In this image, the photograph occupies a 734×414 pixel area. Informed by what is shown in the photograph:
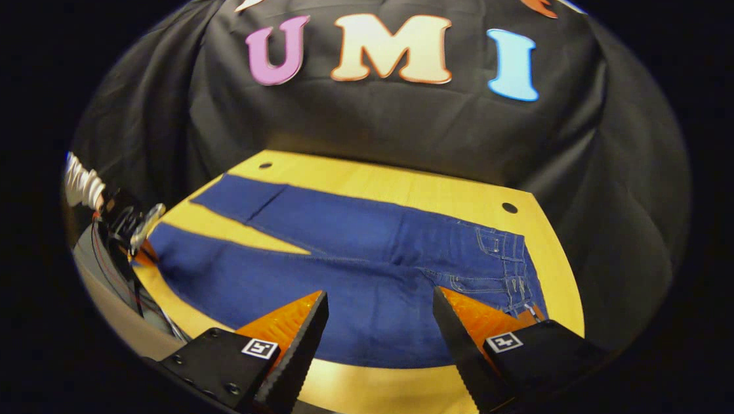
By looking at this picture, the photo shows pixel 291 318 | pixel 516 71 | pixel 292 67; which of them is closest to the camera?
pixel 291 318

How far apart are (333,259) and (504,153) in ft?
2.188

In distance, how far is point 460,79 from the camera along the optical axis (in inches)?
19.55

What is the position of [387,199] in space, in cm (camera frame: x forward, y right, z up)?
(54.9, 5.3, 2.2)

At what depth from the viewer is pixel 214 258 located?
341mm

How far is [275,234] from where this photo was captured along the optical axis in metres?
0.421

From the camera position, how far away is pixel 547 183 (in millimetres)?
596

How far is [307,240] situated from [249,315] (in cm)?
21.0

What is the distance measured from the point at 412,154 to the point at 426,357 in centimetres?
66.0

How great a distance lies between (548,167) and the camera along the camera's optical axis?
1.840 feet

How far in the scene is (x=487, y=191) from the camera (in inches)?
23.91

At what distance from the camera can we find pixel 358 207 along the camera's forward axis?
20.16 inches

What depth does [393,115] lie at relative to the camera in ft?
2.046

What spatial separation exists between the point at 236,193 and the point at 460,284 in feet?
2.088

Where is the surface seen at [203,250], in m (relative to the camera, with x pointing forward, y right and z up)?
(0.355, -0.365, -0.110)

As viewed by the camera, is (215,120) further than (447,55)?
Yes

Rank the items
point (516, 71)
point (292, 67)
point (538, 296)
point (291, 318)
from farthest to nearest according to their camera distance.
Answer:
1. point (292, 67)
2. point (516, 71)
3. point (538, 296)
4. point (291, 318)

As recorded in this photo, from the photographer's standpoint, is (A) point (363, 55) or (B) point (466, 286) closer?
(B) point (466, 286)

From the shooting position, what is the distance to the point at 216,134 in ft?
2.558

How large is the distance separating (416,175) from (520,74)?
0.557 m

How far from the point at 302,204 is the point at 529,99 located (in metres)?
0.799

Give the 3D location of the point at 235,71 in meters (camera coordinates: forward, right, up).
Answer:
(0.571, -0.570, 0.635)

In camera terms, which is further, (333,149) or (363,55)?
(333,149)
